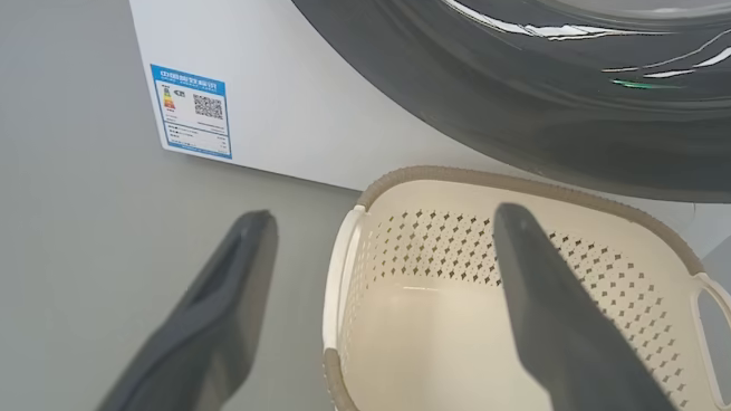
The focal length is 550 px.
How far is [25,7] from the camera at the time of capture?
25.54 inches

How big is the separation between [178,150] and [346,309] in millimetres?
262

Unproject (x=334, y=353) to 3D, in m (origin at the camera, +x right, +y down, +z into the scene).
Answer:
(-0.017, 0.086, 0.338)

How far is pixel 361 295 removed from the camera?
1.552 feet

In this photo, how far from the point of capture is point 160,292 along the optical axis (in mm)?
484

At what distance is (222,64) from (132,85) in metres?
0.22

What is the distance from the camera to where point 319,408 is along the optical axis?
450 mm

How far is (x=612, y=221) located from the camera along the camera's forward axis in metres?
0.44

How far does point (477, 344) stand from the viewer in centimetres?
49.8

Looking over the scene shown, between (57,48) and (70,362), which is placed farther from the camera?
(57,48)

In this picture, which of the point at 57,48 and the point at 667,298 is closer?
the point at 667,298

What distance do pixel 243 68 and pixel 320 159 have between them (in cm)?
11.8

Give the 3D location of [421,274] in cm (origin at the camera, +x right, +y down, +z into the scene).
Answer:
(5.3, 6.3, 51.3)

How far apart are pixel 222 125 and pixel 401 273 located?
0.688ft

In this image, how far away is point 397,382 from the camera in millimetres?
470

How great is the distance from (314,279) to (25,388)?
0.23 meters

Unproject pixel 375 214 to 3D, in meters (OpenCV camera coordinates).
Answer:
(0.009, 0.007, 0.416)

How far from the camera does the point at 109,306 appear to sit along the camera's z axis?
0.47 meters

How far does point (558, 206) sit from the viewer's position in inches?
17.43

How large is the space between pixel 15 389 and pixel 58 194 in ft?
0.56

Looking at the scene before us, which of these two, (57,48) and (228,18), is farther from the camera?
(57,48)
